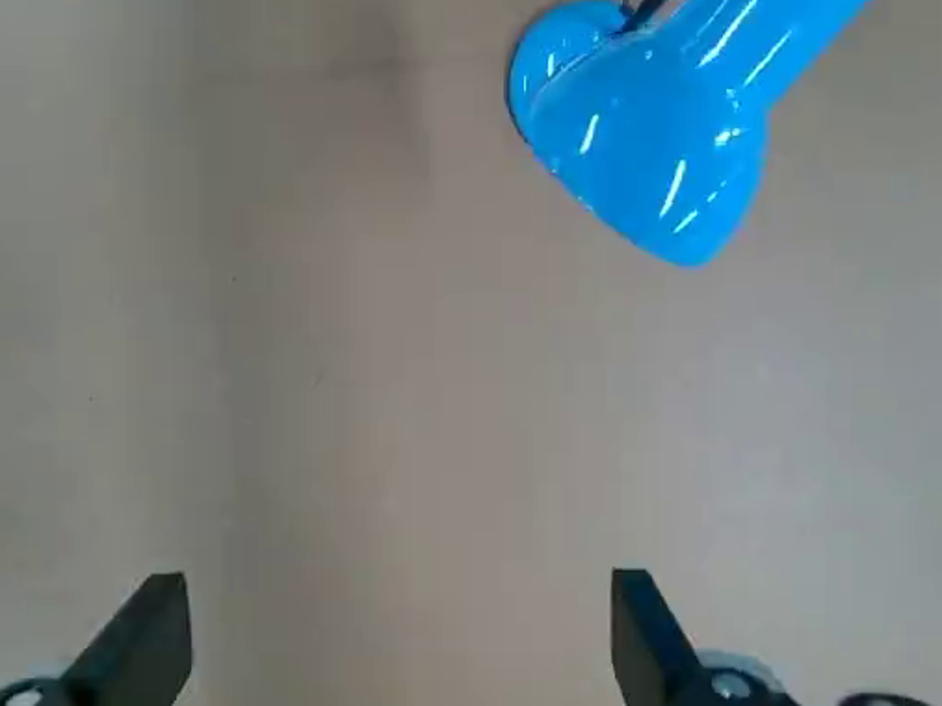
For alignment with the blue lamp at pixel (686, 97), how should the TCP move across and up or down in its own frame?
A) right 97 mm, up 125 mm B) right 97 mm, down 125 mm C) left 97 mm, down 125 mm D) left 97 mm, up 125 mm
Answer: A
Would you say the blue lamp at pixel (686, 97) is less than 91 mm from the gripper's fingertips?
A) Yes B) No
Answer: B
